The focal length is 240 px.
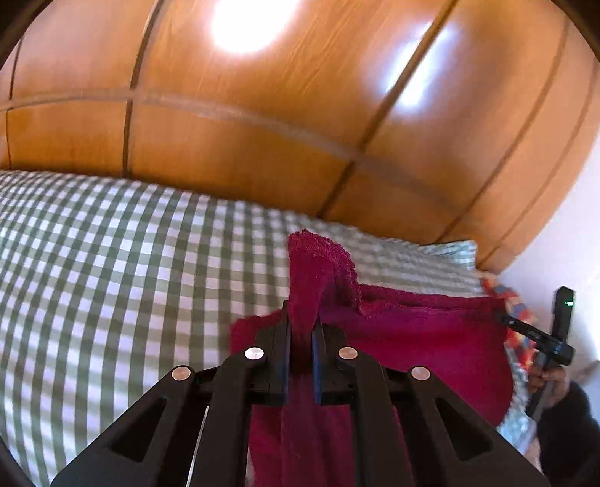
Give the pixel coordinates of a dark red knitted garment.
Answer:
(422,339)

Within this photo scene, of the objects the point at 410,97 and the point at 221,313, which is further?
the point at 410,97

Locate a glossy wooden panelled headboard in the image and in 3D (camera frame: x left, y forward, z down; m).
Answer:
(262,130), at (0.063, 0.364, -0.194)

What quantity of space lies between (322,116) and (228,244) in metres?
0.263

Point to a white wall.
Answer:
(567, 244)

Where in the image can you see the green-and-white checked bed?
(110,286)

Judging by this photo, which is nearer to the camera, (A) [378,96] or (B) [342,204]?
(A) [378,96]

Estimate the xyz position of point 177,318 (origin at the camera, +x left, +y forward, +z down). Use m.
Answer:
(0.124, 0.204, 0.074)

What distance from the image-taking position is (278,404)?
0.061 meters

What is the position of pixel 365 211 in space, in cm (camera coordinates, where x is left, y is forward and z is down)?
(-14.7, 51.0, -7.3)

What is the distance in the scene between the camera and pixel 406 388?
0.059 metres

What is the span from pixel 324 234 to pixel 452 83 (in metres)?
0.410

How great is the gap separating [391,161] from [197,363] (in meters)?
0.466

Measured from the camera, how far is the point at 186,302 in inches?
8.64

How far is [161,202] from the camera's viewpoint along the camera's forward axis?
0.290m

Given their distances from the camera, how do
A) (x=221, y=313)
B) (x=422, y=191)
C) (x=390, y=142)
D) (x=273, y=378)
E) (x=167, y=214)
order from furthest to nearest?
1. (x=422, y=191)
2. (x=390, y=142)
3. (x=167, y=214)
4. (x=221, y=313)
5. (x=273, y=378)

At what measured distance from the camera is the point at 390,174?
45.0 centimetres

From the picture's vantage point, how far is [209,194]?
1.413 feet

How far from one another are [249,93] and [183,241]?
253 millimetres

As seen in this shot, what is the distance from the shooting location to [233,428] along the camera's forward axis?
43mm

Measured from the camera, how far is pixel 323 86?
322mm
